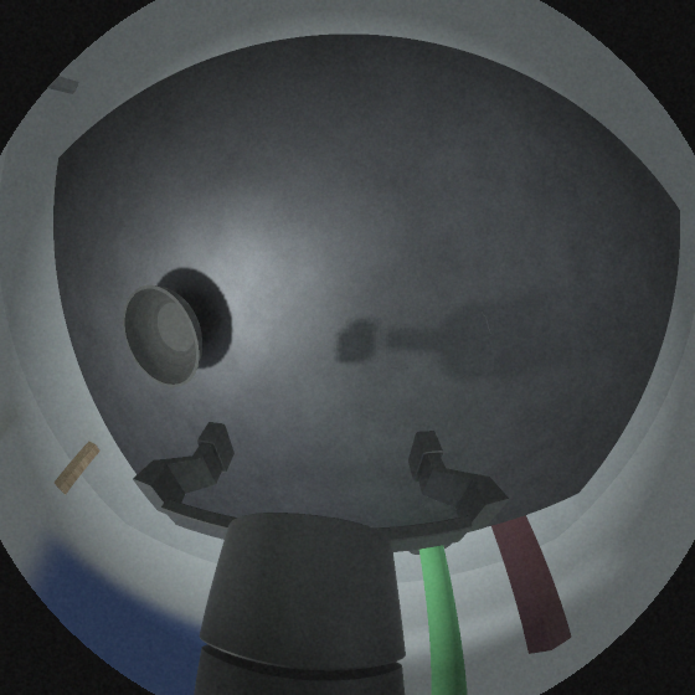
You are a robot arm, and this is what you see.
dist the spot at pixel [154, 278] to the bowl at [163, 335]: 57 mm
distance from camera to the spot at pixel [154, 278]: 178 mm
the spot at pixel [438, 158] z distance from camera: 139 mm
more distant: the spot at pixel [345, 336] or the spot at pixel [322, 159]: the spot at pixel [345, 336]
